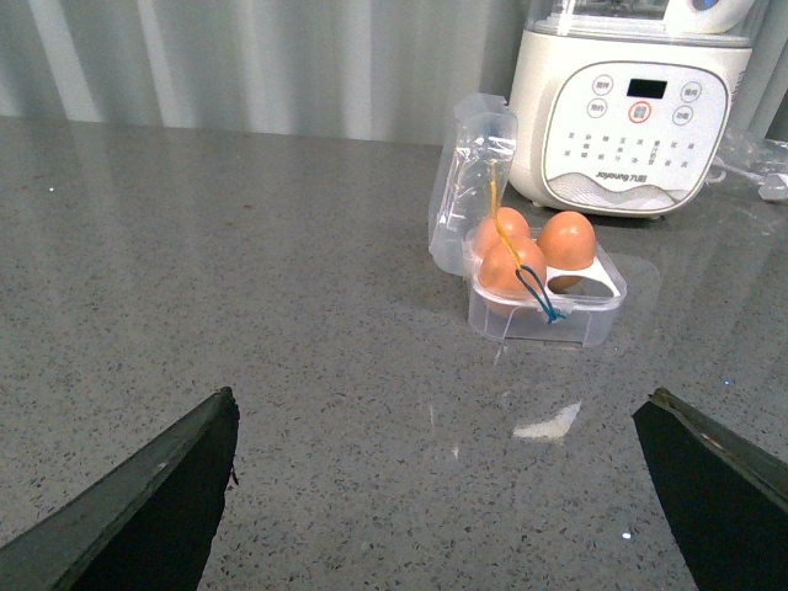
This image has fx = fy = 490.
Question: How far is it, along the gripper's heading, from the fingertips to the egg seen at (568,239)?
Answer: Looks like 0.237 m.

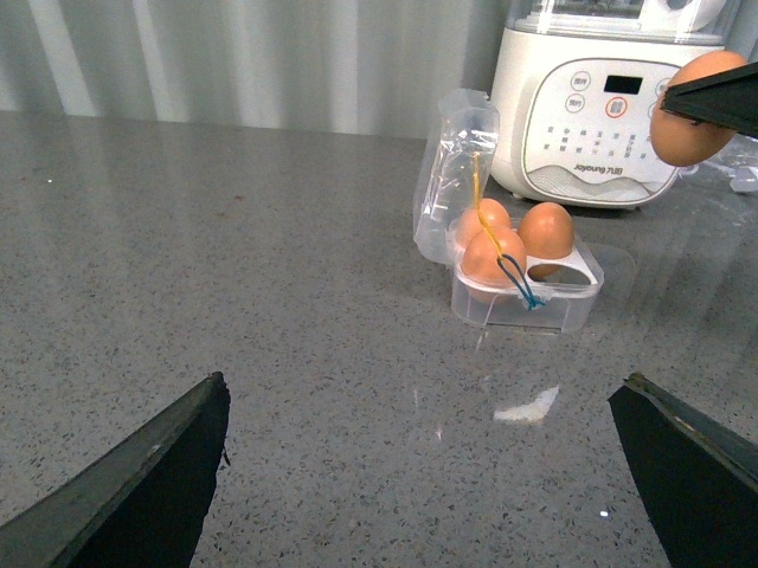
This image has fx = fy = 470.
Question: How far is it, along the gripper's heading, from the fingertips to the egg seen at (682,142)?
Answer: Looks like 0.163 m.

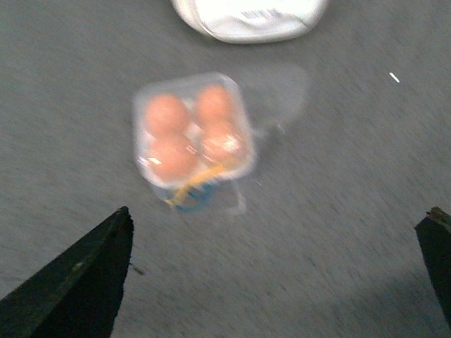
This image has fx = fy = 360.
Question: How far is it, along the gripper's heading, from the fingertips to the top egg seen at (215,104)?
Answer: Looks like 0.237 m.

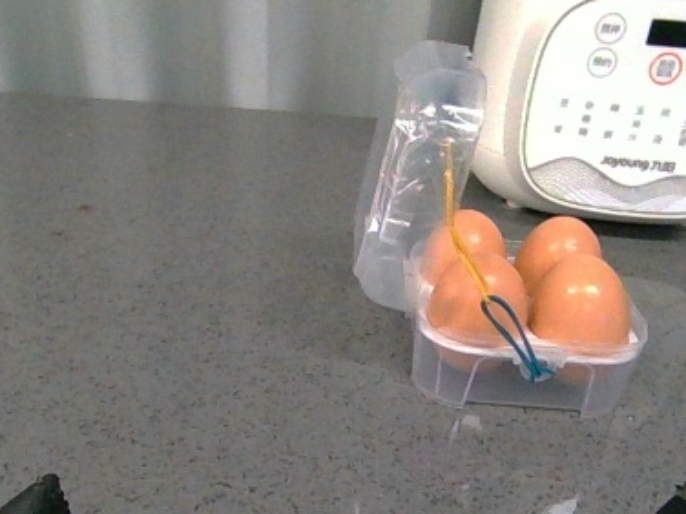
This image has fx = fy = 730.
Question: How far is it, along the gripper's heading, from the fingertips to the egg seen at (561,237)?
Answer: Looks like 0.247 m.

